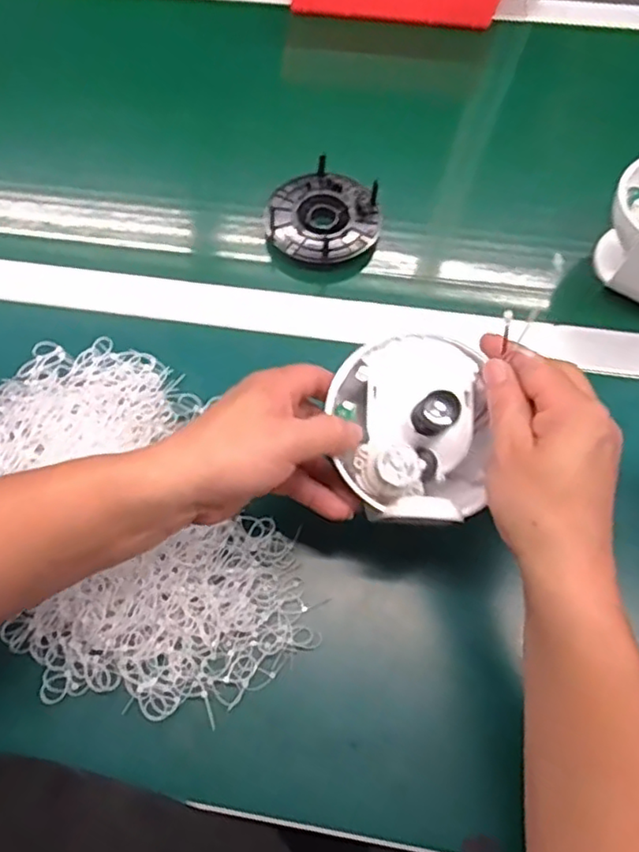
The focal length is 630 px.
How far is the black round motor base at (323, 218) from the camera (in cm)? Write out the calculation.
Edges: (266, 211), (379, 211)
Real size: about 10.2 cm
Apparent size = 379 - 266 = 113 px
Depth = focal length * real size / apparent size = 630 * 10.2 / 113 = 56.9 cm
